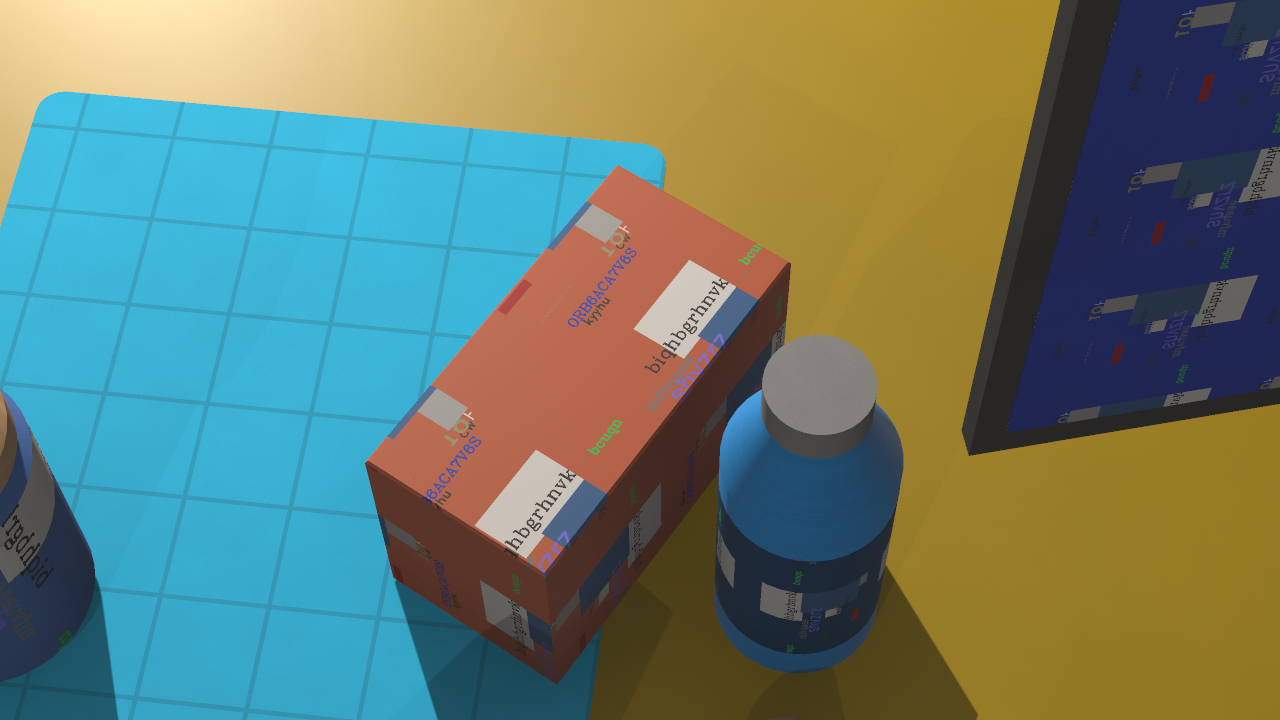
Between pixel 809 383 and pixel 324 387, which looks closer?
pixel 809 383

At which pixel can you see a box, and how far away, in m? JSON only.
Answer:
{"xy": [579, 421], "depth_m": 0.657}

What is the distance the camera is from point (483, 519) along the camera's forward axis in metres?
0.642

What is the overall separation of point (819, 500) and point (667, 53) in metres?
0.258

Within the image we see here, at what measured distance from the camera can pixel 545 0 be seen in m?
0.835

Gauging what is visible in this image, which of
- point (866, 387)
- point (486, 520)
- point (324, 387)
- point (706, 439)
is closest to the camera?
point (866, 387)

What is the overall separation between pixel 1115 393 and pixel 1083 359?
0.025 meters

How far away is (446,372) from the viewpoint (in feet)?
2.183

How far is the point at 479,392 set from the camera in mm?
662

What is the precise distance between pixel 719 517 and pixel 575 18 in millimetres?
247

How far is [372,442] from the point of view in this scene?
744 millimetres

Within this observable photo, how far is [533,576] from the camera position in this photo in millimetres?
638

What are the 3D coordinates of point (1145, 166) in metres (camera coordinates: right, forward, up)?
(0.112, 0.512, 0.043)

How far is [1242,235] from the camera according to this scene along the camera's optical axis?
1.791ft

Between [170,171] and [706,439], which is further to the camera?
[170,171]

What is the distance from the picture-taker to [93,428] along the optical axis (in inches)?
29.44

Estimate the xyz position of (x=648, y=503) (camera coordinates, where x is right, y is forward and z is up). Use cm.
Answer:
(0.3, 68.4, -4.3)

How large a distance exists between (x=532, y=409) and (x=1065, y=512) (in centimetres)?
18.3
